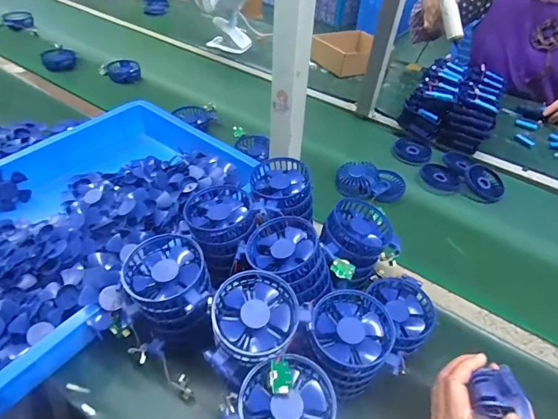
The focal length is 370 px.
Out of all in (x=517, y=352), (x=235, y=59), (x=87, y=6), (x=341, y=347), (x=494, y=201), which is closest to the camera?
(x=341, y=347)

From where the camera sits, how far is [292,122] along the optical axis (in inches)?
21.46

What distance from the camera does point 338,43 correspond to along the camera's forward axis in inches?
49.28

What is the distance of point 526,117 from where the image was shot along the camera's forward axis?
3.240 ft

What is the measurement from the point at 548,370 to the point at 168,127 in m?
0.748

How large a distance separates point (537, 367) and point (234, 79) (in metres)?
0.924

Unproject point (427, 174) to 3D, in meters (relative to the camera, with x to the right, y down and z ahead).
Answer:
(0.314, -0.074, 0.792)

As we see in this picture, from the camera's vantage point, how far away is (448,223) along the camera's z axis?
750mm

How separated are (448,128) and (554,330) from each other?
18.24 inches

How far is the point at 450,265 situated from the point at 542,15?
2.392 feet

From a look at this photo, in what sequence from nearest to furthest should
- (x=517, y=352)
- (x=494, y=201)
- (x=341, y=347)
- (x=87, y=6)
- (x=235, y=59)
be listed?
(x=341, y=347)
(x=517, y=352)
(x=494, y=201)
(x=235, y=59)
(x=87, y=6)

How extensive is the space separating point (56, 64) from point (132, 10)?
1.616 ft

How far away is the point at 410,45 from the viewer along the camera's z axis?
1.227m

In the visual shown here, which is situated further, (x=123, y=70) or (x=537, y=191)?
(x=123, y=70)

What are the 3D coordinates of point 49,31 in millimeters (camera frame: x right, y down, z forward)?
(-741, -574, 1206)

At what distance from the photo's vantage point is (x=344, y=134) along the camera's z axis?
89.8cm

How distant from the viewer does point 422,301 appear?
1.655 ft

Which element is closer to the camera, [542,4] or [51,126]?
[51,126]

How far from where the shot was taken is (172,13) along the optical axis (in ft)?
4.387

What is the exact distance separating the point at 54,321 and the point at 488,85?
1.050 metres

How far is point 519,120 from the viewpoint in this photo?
97.0 centimetres

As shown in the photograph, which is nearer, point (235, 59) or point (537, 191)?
point (537, 191)

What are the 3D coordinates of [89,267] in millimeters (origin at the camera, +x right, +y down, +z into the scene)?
(-262, 80, 515)
